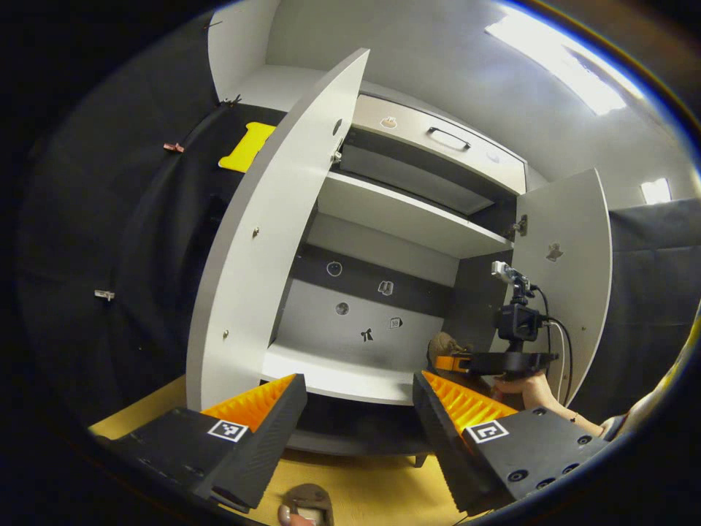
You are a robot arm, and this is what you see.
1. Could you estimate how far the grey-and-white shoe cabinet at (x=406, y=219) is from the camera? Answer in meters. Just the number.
0.559
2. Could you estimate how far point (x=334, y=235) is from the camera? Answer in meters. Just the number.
0.697
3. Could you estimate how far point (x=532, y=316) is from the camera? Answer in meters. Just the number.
0.289
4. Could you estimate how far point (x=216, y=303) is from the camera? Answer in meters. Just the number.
0.147
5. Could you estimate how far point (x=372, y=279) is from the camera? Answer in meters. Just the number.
0.693
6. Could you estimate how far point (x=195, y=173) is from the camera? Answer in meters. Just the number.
0.777
